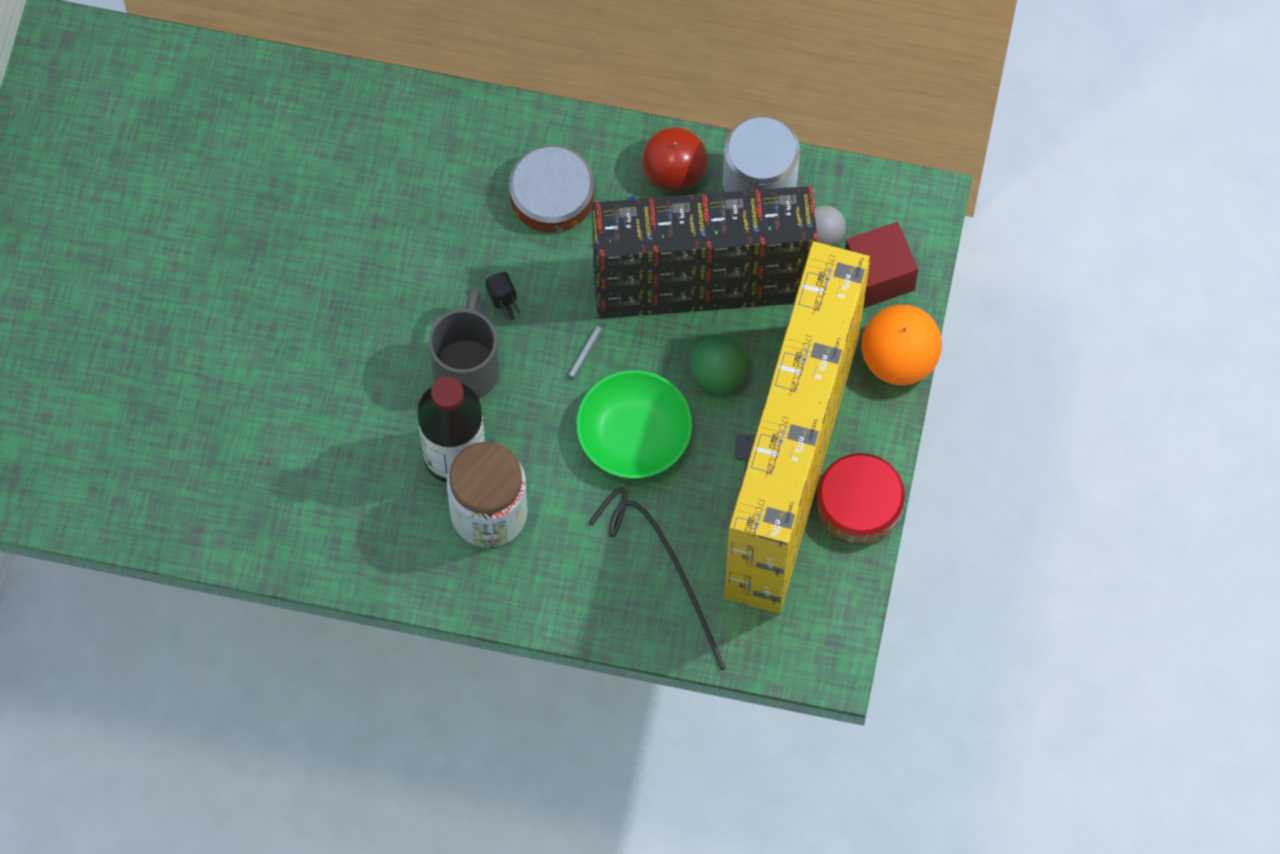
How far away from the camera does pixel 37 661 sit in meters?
4.519

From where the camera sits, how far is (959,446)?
4.615 metres

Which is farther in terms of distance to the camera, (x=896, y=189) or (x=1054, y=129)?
(x=1054, y=129)

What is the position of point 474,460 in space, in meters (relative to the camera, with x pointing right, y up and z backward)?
(-0.158, -0.032, -3.814)

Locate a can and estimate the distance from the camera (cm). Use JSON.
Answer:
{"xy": [860, 498], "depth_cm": 387.9}

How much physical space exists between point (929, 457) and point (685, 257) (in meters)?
0.834

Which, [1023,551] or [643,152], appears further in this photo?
[1023,551]

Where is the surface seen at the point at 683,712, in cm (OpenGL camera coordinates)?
(4.9, -32.2, -450.1)

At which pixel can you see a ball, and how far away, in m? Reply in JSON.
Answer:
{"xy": [719, 363], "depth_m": 3.907}

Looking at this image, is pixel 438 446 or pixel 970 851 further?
pixel 970 851

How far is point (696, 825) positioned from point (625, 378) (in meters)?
0.717

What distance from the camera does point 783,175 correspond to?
392.1 centimetres

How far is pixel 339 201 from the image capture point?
402.7 centimetres

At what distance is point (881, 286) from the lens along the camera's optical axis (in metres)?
3.949

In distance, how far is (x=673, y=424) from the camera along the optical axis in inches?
154.88

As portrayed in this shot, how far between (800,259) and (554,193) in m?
0.274

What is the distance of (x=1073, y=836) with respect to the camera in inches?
175.26

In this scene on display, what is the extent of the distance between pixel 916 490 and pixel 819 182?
2.163 feet

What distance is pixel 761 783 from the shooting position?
14.671 feet
